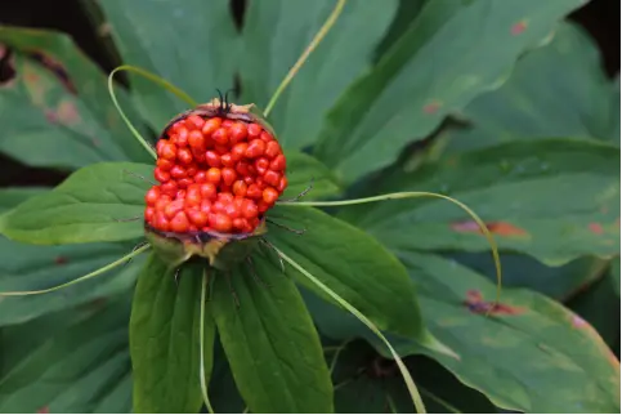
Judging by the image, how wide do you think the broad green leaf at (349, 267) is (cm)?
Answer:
Approx. 2.0 centimetres
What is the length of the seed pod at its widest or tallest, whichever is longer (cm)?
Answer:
Approx. 4.1 centimetres
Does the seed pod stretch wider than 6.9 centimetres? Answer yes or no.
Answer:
No
